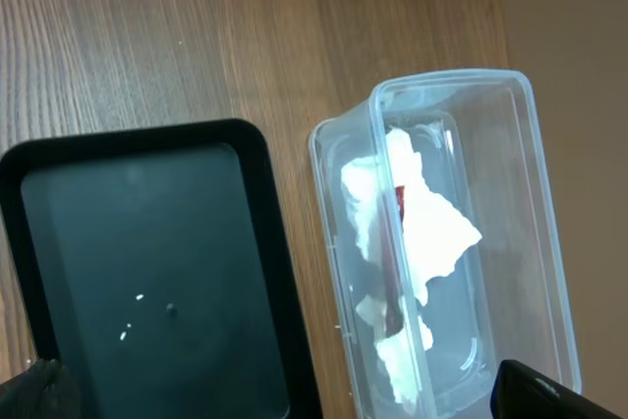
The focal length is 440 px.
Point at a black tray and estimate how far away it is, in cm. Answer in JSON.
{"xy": [140, 208], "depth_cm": 33.9}
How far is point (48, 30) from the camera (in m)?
0.319
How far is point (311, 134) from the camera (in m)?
0.412
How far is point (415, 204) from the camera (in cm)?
43.3
